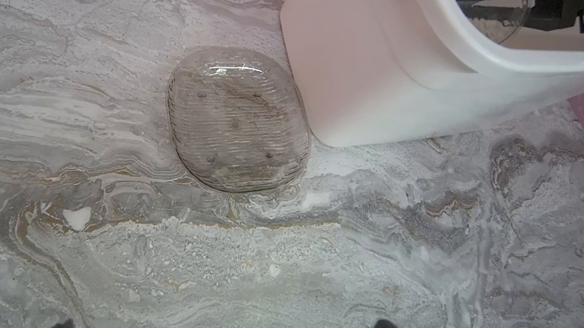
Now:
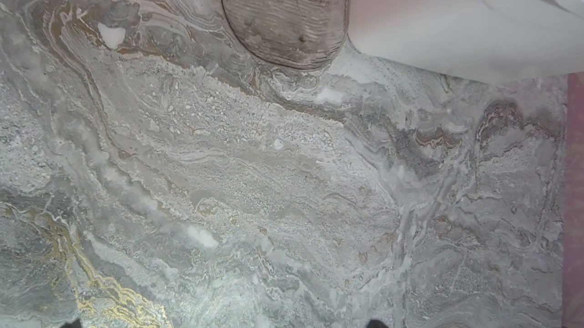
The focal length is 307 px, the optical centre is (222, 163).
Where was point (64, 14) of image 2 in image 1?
[29, 214]
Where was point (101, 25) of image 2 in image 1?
[66, 211]
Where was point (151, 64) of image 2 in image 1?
[121, 231]
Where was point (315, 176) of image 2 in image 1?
[327, 292]
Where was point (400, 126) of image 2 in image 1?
[403, 204]
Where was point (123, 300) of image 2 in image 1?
out of view
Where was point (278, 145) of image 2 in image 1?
[275, 271]
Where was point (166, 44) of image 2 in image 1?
[133, 207]
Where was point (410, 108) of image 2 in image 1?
[406, 183]
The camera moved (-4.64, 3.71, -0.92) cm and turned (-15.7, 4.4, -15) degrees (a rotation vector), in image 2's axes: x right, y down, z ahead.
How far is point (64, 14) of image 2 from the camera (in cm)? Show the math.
Match in image 1: (29, 214)
Lens distortion: small, but non-square pixels can throw off triangulation
Depth by eye ≈ 23.7 cm
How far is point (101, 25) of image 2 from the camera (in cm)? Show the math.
Match in image 1: (66, 211)
Lens distortion: small, but non-square pixels can throw off triangulation
Depth by eye ≈ 24.7 cm
